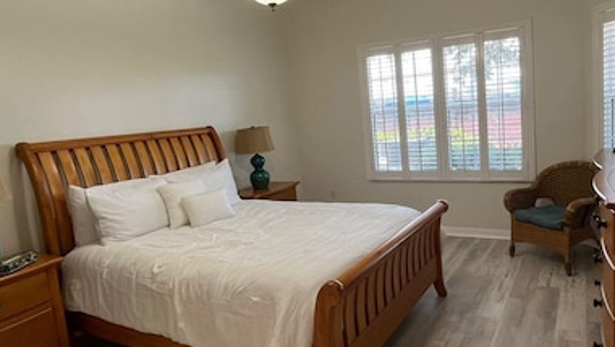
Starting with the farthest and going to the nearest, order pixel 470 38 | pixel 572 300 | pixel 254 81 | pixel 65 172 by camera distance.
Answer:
pixel 254 81
pixel 470 38
pixel 65 172
pixel 572 300

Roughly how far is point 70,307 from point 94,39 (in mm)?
1948

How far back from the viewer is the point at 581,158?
3.60m

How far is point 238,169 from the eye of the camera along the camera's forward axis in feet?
15.3

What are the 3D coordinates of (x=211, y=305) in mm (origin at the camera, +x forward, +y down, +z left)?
(2222, 649, 448)

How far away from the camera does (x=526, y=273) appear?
3223 mm

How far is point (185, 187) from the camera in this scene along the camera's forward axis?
3391mm

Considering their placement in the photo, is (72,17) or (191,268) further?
(72,17)

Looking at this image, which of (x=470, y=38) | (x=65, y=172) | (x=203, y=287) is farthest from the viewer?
(x=470, y=38)

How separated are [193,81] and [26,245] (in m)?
1.86

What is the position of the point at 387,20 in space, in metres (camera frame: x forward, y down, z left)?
(4.51, -1.68, -0.90)

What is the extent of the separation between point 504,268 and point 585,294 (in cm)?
71

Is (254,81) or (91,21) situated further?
(254,81)

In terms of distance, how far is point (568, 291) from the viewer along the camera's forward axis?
2829mm

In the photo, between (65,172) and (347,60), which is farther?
(347,60)

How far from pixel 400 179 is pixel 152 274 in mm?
2990

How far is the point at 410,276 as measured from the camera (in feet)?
8.81

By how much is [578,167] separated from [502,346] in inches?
78.5

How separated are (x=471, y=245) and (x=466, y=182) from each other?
683 millimetres

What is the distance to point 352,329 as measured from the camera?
2.10 meters

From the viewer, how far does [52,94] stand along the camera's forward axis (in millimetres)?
3329

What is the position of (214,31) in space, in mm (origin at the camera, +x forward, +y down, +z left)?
(4417, -1417, 878)

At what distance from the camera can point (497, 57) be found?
3901mm
